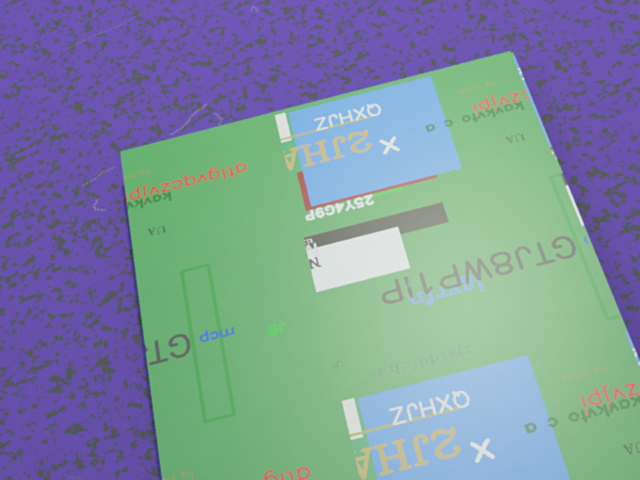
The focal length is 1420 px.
Measured from the camera, is pixel <26, 41> farther than pixel <566, 471>?
[a] Yes [b] No
[a] Yes
Camera-to-pixel <464, 438> range?
[a] 28 cm [b] 110 cm [c] 44 cm [d] 70 cm
[c] 44 cm
What is the distance between the camera and pixel <520, 161>?
[a] 26 cm [b] 51 cm
[b] 51 cm
Let me know the depth of pixel <443, 233>.
[a] 49 cm [b] 24 cm
[a] 49 cm
Checking: how far is pixel <187, 422> from my camera right now?
[a] 46 cm [b] 77 cm [c] 128 cm
[a] 46 cm
What depth does the camera see pixel <247, 339> at?
[a] 22 cm [b] 48 cm [c] 103 cm
[b] 48 cm
distance from pixel <247, 339> to pixel <26, 41>?
[a] 89 cm [b] 21 cm [c] 43 cm [d] 184 cm
[b] 21 cm
